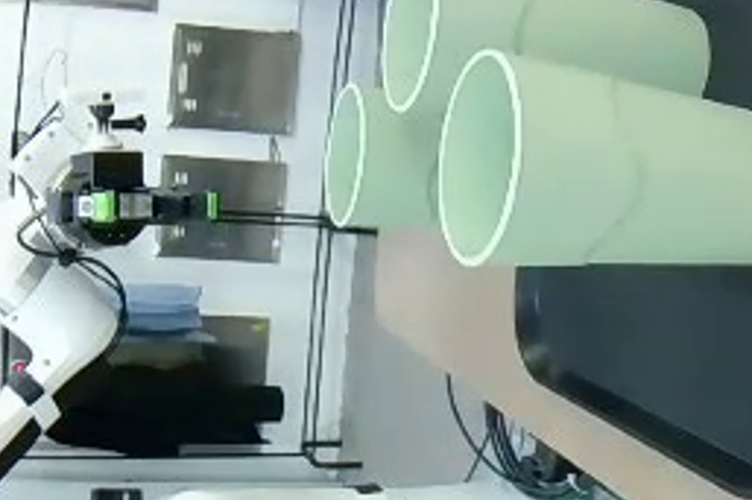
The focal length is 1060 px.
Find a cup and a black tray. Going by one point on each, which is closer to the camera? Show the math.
Cup: at (569, 165), depth: about 38.5 cm
Black tray: at (712, 364), depth: about 53.2 cm
Depths: 38.5 < 53.2
Answer: cup
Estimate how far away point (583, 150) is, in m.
0.387
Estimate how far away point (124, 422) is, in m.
4.153
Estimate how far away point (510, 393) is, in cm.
78.2
